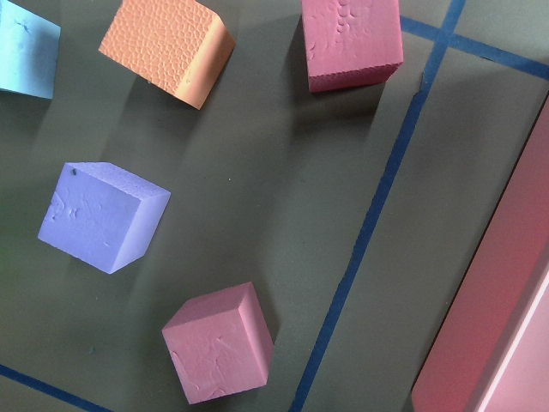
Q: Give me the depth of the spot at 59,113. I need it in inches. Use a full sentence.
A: The estimated depth of the spot at 59,113 from the camera is 13.1 in.
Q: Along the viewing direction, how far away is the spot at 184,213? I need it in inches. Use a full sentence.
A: The spot at 184,213 is at a depth of 13.0 in.
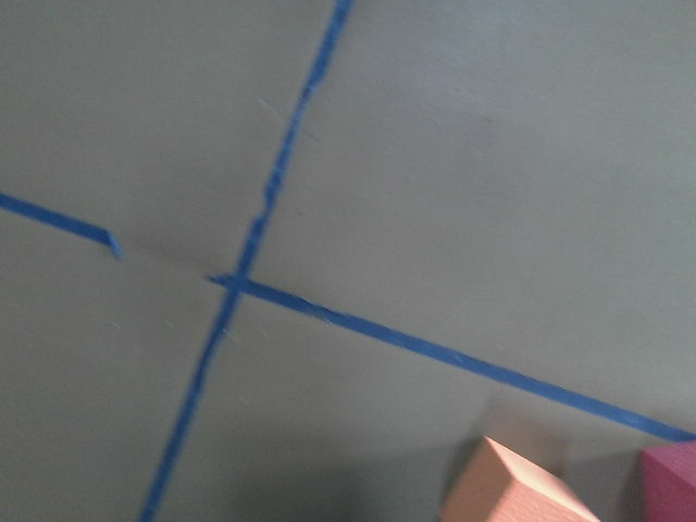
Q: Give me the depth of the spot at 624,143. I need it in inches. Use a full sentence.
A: The estimated depth of the spot at 624,143 from the camera is 12.9 in.
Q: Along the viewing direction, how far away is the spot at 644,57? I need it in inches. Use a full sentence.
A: The spot at 644,57 is at a depth of 12.8 in.
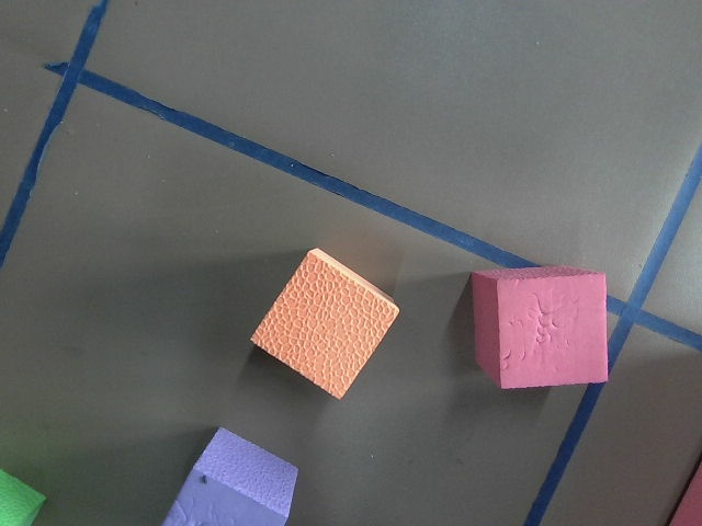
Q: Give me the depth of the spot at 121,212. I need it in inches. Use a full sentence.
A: The estimated depth of the spot at 121,212 from the camera is 13.1 in.
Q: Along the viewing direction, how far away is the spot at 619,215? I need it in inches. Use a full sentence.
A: The spot at 619,215 is at a depth of 13.1 in.
